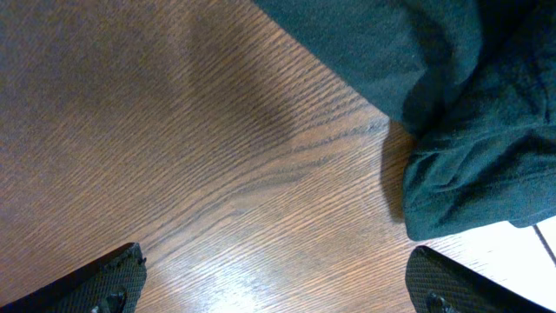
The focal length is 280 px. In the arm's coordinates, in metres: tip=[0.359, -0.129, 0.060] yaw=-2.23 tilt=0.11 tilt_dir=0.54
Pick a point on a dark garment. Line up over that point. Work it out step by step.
Dark garment: pixel (448, 61)
Spot straight below the gripper: (289, 171)
Gap right in the picture ≈ 0.064 m
Gap up in the picture ≈ 0.061 m
Picture right, in the arm's axes = (cos(yaw), sin(yaw)) = (cos(-2.23), sin(-2.23)) = (-0.612, -0.790)
Picture up, in the arm's axes = (-sin(yaw), cos(yaw)) = (0.790, -0.612)
Move = gap right × picture right + gap up × picture up = 0.064 × (-0.612, -0.790) + 0.061 × (0.790, -0.612) = (0.009, -0.088) m
Goal = tip + move = (0.359, -0.129) + (0.009, -0.088) = (0.368, -0.217) m
Distance to move = √(0.009² + (-0.088)²) = 0.088 m
Already lined up (within 0.02 m)? 0.088 ≥ 0.02, so no
